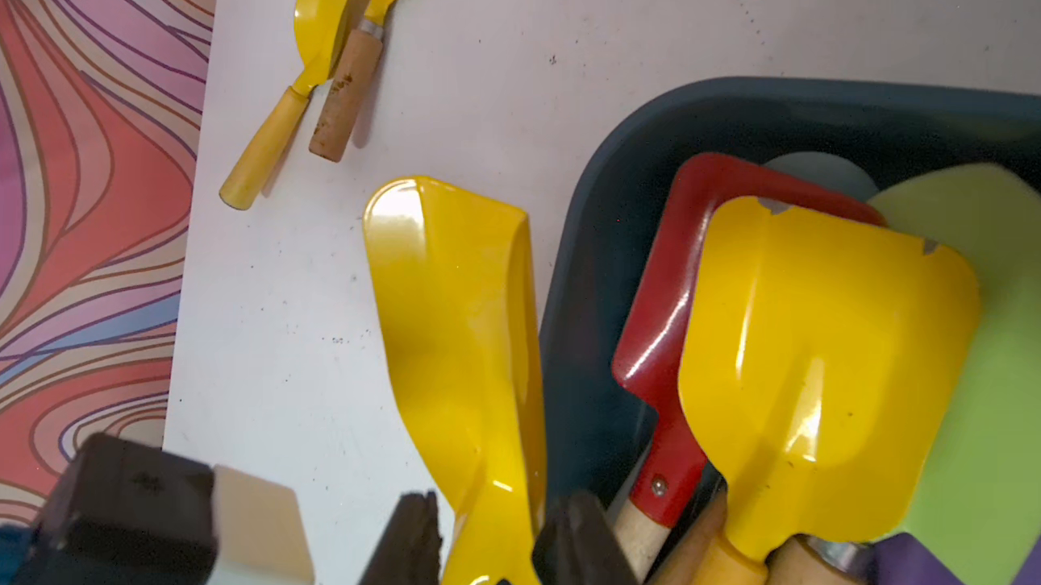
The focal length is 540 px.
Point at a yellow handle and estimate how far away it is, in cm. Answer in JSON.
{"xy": [251, 172], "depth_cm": 41.8}
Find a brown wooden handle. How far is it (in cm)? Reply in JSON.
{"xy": [364, 48], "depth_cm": 35.1}
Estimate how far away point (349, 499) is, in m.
0.36
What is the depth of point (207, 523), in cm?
10.7
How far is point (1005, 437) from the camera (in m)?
0.13
